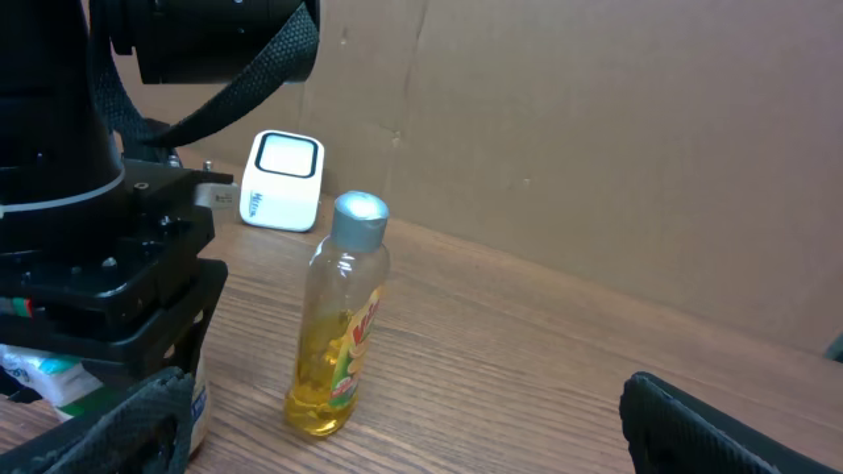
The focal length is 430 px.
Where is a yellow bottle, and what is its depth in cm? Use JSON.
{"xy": [349, 262], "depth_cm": 24.1}
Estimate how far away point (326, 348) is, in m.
0.26
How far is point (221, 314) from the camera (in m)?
0.37
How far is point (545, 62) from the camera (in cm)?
53.2
